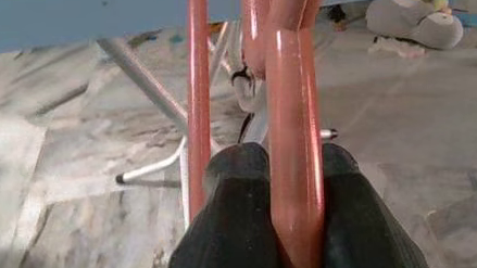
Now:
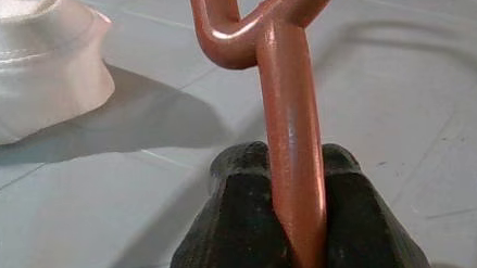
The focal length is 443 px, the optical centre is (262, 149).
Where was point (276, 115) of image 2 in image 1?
moved
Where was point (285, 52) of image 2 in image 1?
moved
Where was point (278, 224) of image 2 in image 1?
on the gripper
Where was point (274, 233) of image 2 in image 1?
on the gripper
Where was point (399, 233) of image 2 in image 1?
on the gripper
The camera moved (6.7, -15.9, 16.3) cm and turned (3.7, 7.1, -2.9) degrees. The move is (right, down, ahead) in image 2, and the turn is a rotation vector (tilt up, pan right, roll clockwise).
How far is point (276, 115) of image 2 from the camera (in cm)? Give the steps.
Same point in image 1: it moved, so can't triangulate
Depth: about 7.0 cm
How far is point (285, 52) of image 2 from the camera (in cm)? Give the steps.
Same point in image 1: it moved, so can't triangulate
Depth: about 7.2 cm
